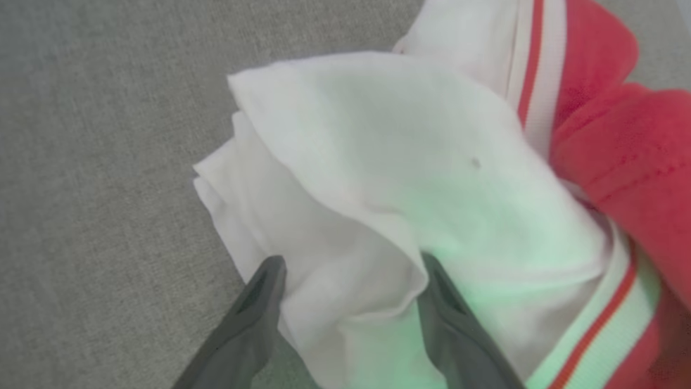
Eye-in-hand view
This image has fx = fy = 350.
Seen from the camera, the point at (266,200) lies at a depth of 106 mm.
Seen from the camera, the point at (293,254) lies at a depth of 104 mm.
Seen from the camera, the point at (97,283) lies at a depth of 112 mm.
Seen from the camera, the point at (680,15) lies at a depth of 209 mm.
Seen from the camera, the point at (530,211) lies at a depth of 81 mm.
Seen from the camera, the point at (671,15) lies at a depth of 205 mm.
